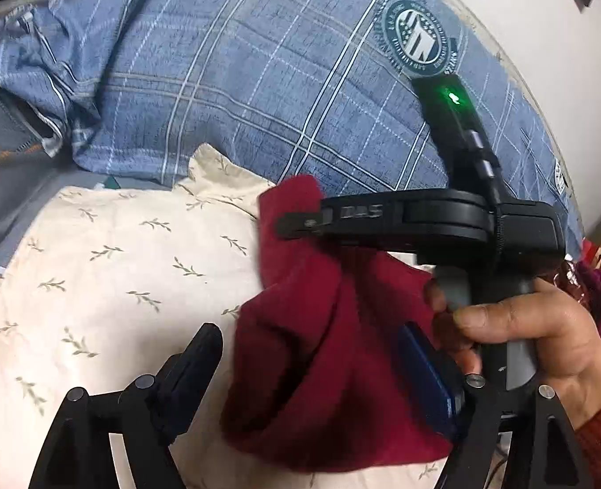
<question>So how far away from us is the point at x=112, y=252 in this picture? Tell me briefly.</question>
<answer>Estimated at 0.159 metres.</answer>
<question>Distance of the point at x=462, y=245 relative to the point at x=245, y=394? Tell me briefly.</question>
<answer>Roughly 0.128 metres in a straight line.</answer>
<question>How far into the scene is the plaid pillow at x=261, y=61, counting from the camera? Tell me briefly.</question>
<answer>Close to 0.243 metres.</answer>
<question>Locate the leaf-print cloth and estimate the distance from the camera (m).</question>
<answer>x=107, y=286, 0.139 metres</answer>
